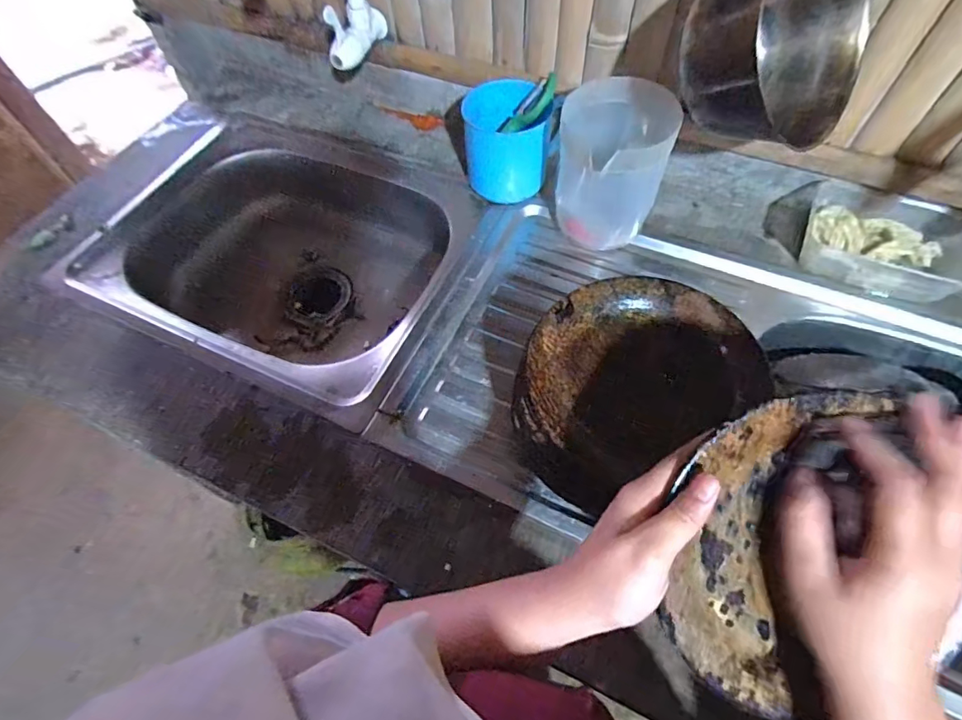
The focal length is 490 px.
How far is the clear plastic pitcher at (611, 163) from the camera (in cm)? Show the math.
Endpoints: (641, 78), (582, 246)
Physical span ≈ 21.1 cm
Span in the image = sqrt((641 - 582)^2 + (246 - 78)^2) = 178 px
Depth = focal length * physical span / span in the image = 490 * 21.1 / 178 = 58.1 cm
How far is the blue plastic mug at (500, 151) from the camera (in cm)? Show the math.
Endpoints: (505, 78), (505, 205)
Physical span ≈ 16.6 cm
Span in the image = 205 - 78 = 127 px
Depth = focal length * physical span / span in the image = 490 * 16.6 / 127 = 64.0 cm
